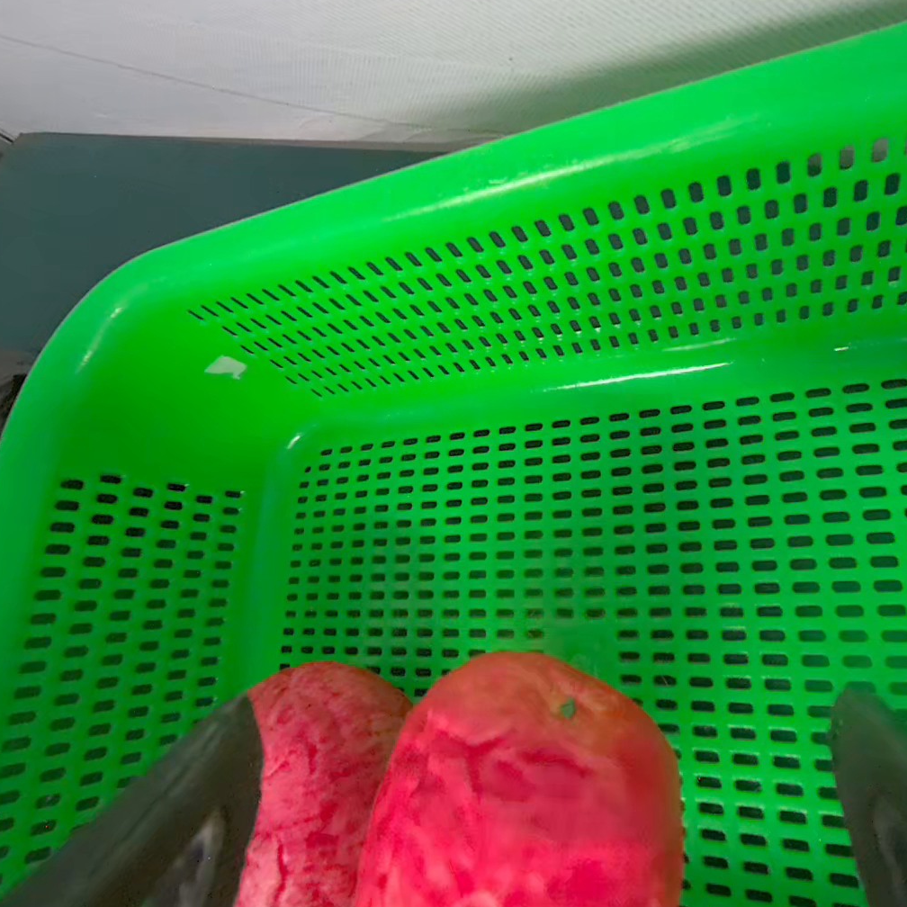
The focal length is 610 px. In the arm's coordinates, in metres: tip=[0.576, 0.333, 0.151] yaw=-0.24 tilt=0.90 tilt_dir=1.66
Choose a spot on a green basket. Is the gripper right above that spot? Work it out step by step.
Green basket: pixel (872, 362)
Spot straight below the gripper: (666, 693)
Gap right in the picture ~ 0.073 m
Gap up in the picture ~ 0.094 m
Picture right, in the arm's axes = (cos(yaw), sin(yaw)) = (cos(-0.24), sin(-0.24)) = (0.971, -0.238)
Picture up, in the arm's axes = (-sin(yaw), cos(yaw)) = (0.238, 0.971)
Move = gap right * picture right + gap up * picture up = 0.073 * (0.971, -0.238) + 0.094 * (0.238, 0.971) = (0.093, 0.074) m
New position = tip + move = (0.576, 0.333) + (0.093, 0.074) = (0.669, 0.407) m
Distance to move = sqrt(0.093**2 + 0.074**2) = 0.119 m
Lined up (within 0.02 m)? 0.119 >= 0.02, so no
